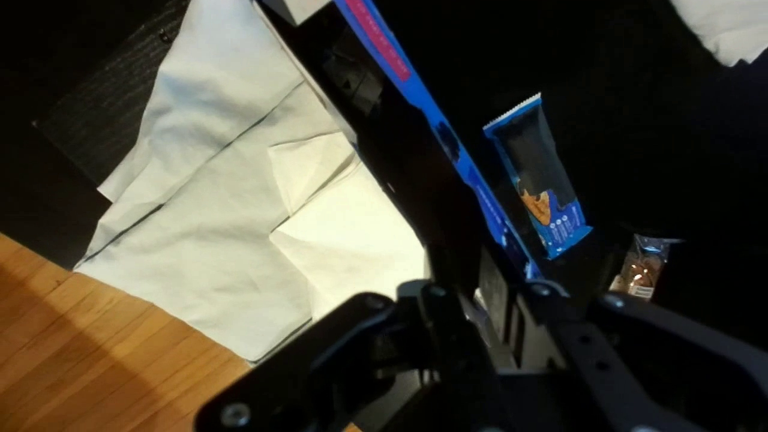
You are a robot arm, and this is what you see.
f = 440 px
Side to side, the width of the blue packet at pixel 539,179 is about 44mm.
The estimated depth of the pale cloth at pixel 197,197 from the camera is 327mm.
